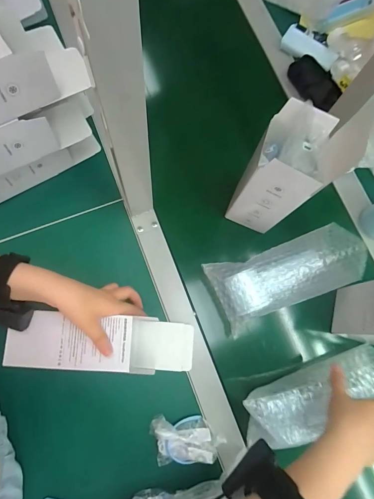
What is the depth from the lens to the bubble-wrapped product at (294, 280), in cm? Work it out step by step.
Edge pixels: (218, 301), (360, 238)
Physical size parallel to the image plane: about 22.8 cm
Size in the image = sqrt((360 - 218)^2 + (301 - 238)^2) = 155 px
Focal length: about 310 px
Depth = focal length * physical size / size in the image = 310 * 22.8 / 155 = 45.6 cm
